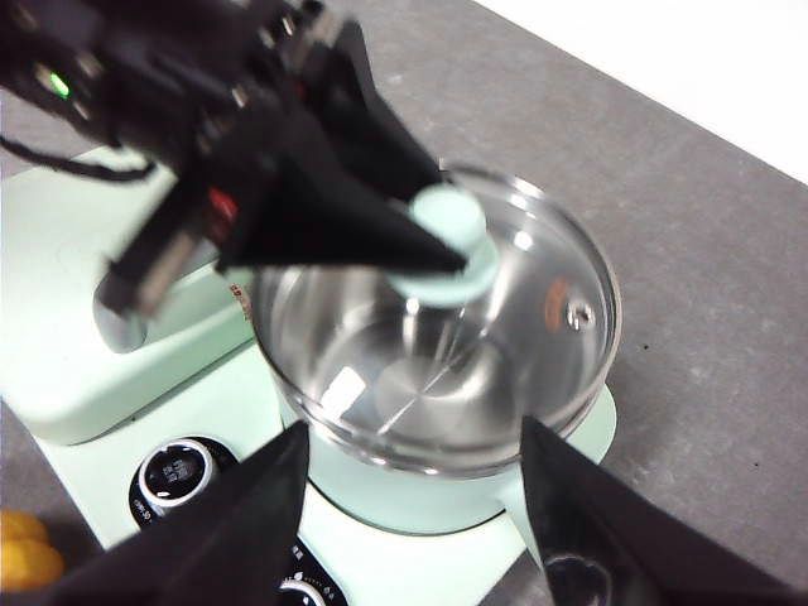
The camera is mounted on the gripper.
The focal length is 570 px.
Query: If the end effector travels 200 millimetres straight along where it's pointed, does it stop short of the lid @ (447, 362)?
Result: no
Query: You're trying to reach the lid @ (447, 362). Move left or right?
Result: right
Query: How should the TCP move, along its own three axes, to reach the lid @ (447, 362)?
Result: 16 millimetres to the right, 56 millimetres down and 142 millimetres forward
